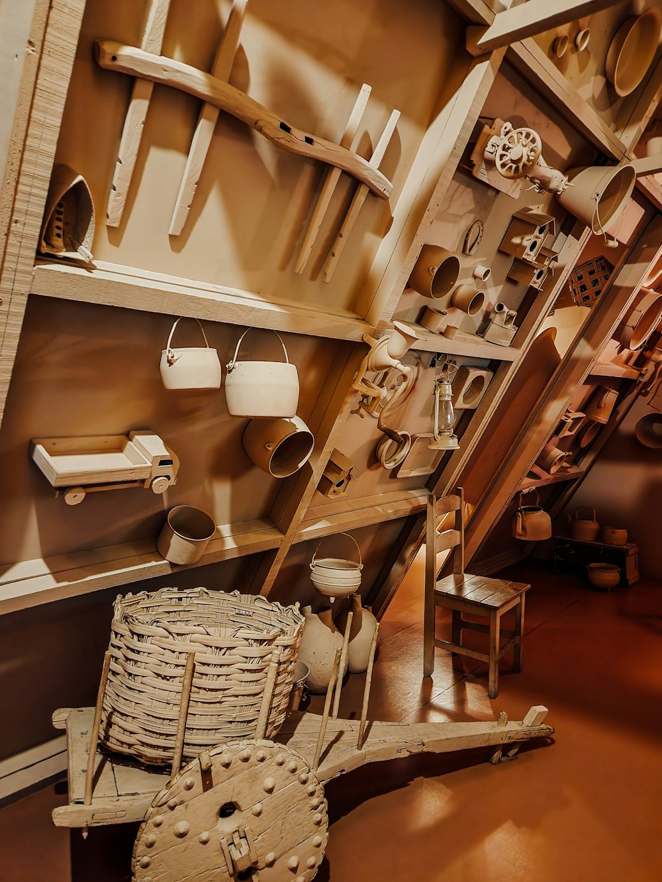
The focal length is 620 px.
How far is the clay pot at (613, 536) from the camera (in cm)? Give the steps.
Edge pixels: (601, 536), (628, 536)
Actual size ≈ 23.4 cm
Size in the image = 628 − 601 = 27 px
Distance from the camera = focal length × actual size ÷ size in the image = 620 × 23.4 ÷ 27 = 537.3 cm
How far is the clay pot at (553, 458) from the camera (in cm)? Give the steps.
Edge pixels: (559, 449), (544, 471)
Actual size ≈ 20.2 cm
Size in the image = √((559 − 544)² + (471 − 449)²) = 27 px
Distance from the camera = focal length × actual size ÷ size in the image = 620 × 20.2 ÷ 27 = 463.9 cm
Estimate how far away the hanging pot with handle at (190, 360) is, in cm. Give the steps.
Edge pixels: (180, 318), (180, 390)
Actual size ≈ 20.4 cm
Size in the image = 390 − 318 = 72 px
Distance from the camera = focal length × actual size ÷ size in the image = 620 × 20.4 ÷ 72 = 175.7 cm
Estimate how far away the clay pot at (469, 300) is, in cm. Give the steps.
Edge pixels: (453, 292), (481, 307)
Actual size ≈ 13.9 cm
Size in the image = √((481 − 453)² + (307 − 292)²) = 32 px
Distance from the camera = focal length × actual size ÷ size in the image = 620 × 13.9 ÷ 32 = 269.3 cm
